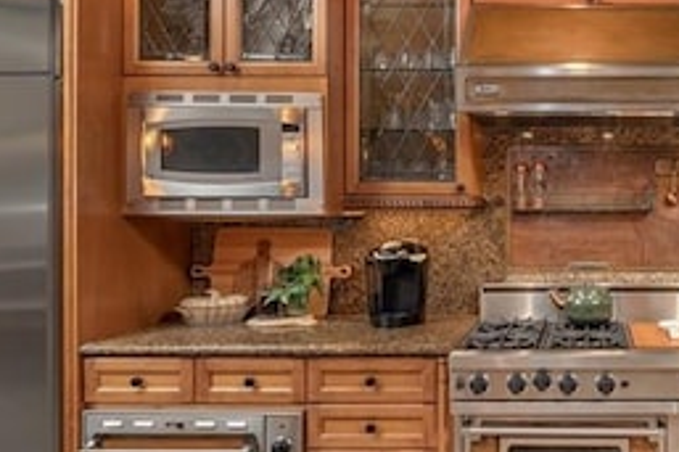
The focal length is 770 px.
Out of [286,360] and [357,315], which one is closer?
[286,360]

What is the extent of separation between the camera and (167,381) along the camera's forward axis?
2.98m

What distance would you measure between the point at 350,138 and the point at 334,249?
55 cm

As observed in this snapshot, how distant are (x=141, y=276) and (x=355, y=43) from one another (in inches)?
49.6

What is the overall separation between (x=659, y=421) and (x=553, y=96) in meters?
1.21

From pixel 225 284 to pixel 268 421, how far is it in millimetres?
892

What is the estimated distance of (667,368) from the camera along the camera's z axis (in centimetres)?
249

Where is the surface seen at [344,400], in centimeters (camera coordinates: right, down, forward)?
(4, 62, 283)

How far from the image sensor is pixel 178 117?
10.5 feet

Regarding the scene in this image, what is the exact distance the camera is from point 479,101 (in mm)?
2768

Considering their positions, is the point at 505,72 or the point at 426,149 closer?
the point at 505,72

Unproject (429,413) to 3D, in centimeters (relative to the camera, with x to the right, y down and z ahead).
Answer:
(33, 66, 275)

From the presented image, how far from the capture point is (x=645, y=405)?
2.52 meters

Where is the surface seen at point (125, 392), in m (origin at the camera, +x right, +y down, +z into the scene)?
(-0.71, 0.58, 3.00)

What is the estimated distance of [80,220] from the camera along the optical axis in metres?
3.00

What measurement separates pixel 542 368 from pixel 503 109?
3.08ft

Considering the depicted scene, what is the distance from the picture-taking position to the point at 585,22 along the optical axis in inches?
113

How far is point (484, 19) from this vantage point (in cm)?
300

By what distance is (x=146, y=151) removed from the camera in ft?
10.6

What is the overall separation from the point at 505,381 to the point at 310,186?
1066 mm
